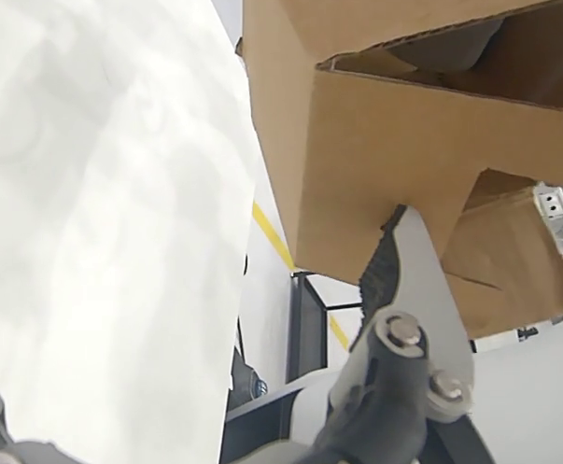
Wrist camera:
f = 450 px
- depth reading for point <183, 51>: 51.5 cm
- depth of point <365, 17>: 10.6 cm
- nearer to lens (point <324, 313> / point <133, 419>): point <133, 419>
- depth reading for point <531, 132>: 11.2 cm
